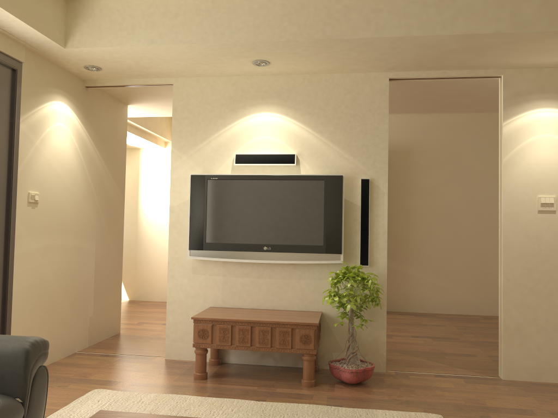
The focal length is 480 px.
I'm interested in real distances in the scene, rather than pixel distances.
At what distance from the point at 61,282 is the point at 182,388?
1.57 metres

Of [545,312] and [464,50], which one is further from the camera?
[545,312]

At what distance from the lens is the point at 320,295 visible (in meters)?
4.23

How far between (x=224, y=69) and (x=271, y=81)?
0.43 metres

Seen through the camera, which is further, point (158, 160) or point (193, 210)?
point (158, 160)

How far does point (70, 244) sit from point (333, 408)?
9.12 ft

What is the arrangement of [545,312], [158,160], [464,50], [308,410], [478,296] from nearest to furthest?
[308,410] < [464,50] < [545,312] < [478,296] < [158,160]

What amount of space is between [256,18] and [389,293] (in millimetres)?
4932

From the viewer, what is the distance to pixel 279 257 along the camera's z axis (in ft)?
13.8

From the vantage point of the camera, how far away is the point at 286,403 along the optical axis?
333 cm

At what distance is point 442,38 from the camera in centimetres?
347

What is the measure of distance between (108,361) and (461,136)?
5.73 m

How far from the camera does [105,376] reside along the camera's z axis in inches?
152

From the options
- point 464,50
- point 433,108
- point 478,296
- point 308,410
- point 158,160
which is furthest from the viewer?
point 158,160

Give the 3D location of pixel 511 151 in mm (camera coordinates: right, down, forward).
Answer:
(1951, -487, 4056)

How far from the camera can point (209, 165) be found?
4.42m

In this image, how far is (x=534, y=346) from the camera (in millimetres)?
3961

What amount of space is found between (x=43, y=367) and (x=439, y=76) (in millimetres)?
3657

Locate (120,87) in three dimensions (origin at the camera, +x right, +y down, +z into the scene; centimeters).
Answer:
(-154, -118, 470)

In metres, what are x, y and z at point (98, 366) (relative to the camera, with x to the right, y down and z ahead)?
(-1.55, 1.35, 4.14)

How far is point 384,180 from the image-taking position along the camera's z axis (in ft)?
13.8

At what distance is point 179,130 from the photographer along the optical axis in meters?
4.48

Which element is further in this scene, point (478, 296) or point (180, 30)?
point (478, 296)
